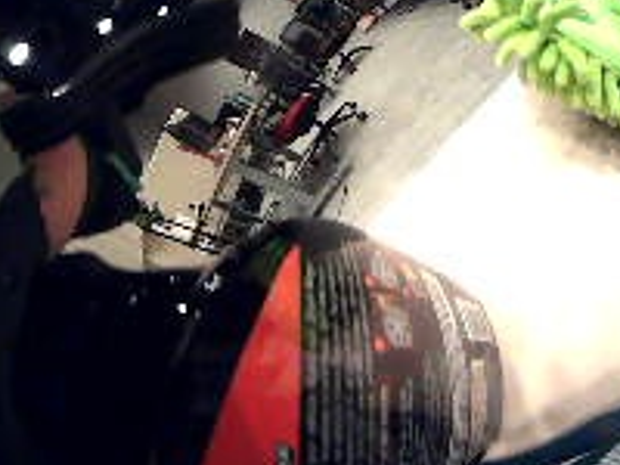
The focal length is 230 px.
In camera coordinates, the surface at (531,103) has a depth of 10.9 centimeters.
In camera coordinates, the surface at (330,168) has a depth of 186.4 centimeters.
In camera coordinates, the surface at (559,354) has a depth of 5.5 centimeters.
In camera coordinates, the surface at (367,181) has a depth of 138.6 centimeters.
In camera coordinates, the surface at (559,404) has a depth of 4.5 centimeters.
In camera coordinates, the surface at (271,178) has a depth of 165.0 centimeters.
